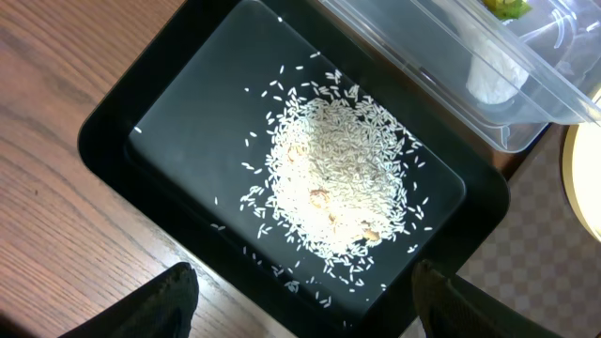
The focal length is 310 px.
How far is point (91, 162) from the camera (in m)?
0.210
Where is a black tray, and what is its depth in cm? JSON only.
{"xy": [170, 165], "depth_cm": 24.8}
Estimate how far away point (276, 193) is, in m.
0.251
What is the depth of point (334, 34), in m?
0.226
